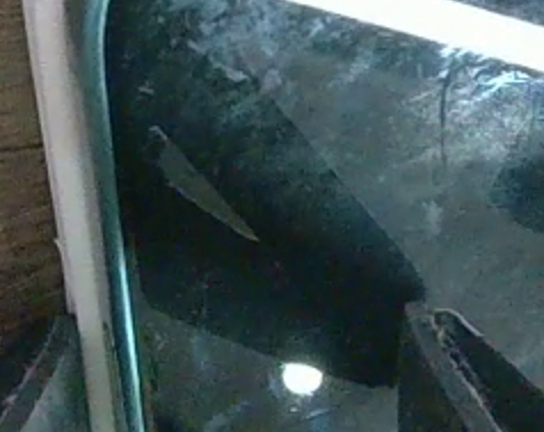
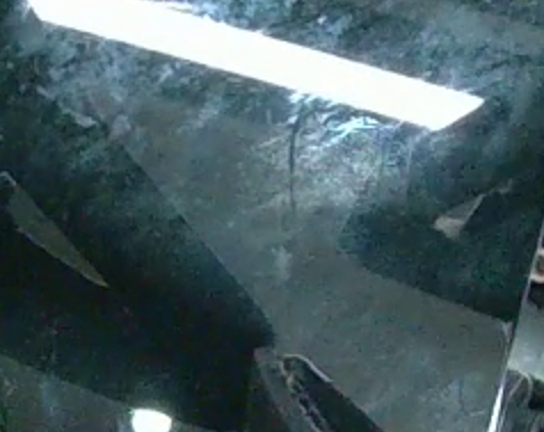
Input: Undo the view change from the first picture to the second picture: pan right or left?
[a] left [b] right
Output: [a] left
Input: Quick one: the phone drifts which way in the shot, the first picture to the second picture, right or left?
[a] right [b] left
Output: [b] left
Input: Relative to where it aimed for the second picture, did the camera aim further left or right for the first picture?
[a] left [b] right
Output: [a] left
